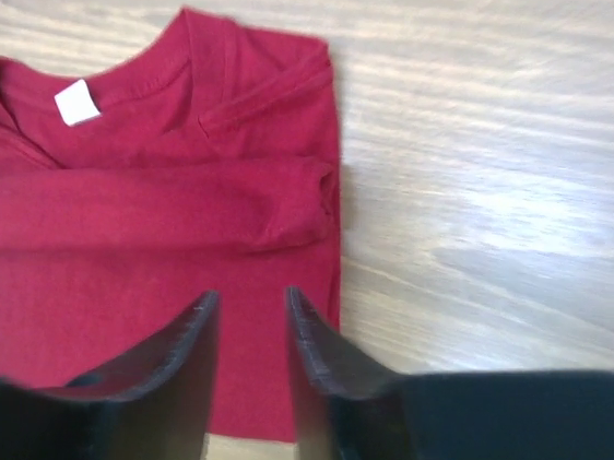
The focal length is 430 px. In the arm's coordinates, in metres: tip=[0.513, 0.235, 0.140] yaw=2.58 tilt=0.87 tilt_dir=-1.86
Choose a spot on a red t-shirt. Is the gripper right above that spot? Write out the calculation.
Red t-shirt: pixel (81, 233)
Where the gripper would land: (306, 269)
Gap right in the picture ≈ -0.124 m
Gap up in the picture ≈ 0.021 m
Picture right, in the arm's axes = (cos(yaw), sin(yaw)) = (cos(2.58), sin(2.58)) = (-0.846, 0.533)
Picture up, in the arm's axes = (-sin(yaw), cos(yaw)) = (-0.533, -0.846)
Move = gap right × picture right + gap up × picture up = -0.124 × (-0.846, 0.533) + 0.021 × (-0.533, -0.846) = (0.094, -0.084) m
Target = tip + move = (0.513, 0.235) + (0.094, -0.084) = (0.607, 0.151) m
Length of the move = √(0.094² + (-0.084)²) = 0.126 m
Lined up (within 0.02 m)? 0.126 ≥ 0.02, so no
